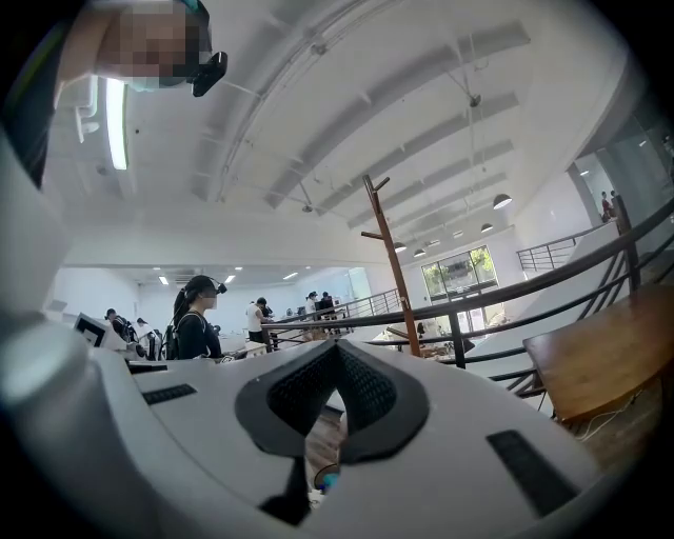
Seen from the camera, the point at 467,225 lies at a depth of 510.2 cm.
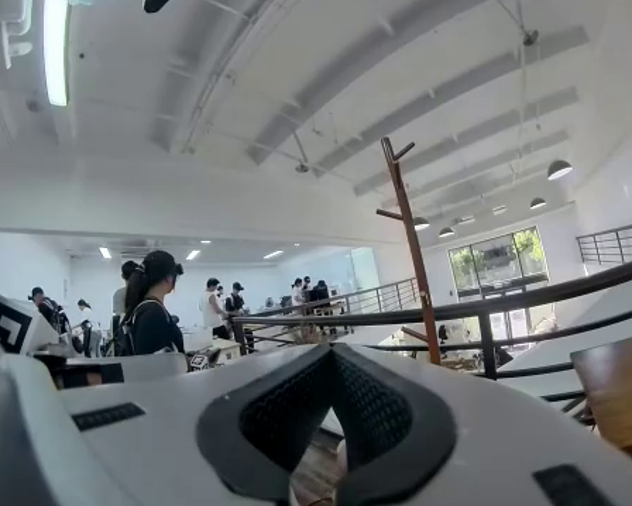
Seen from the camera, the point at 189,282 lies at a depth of 472.7 cm.
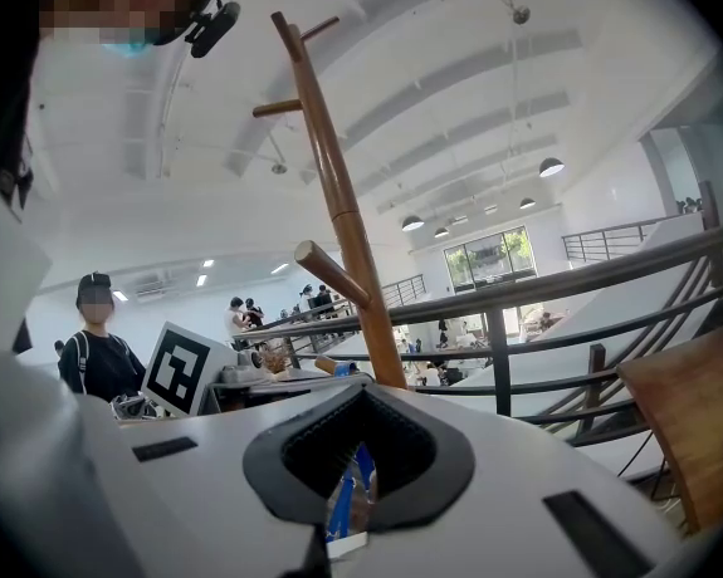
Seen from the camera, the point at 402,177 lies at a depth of 422.1 cm.
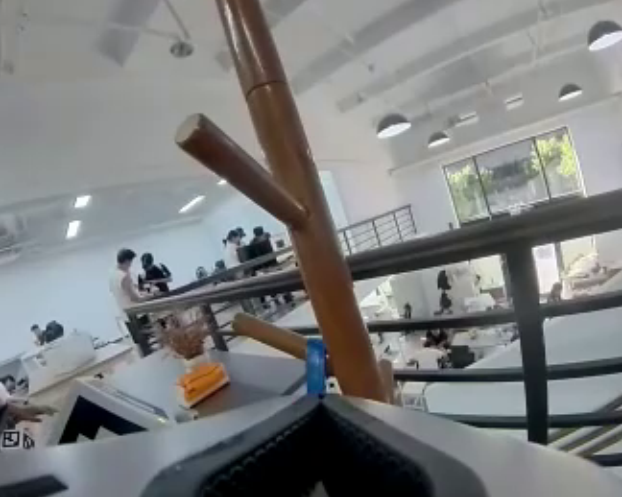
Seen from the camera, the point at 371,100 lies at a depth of 525.3 cm.
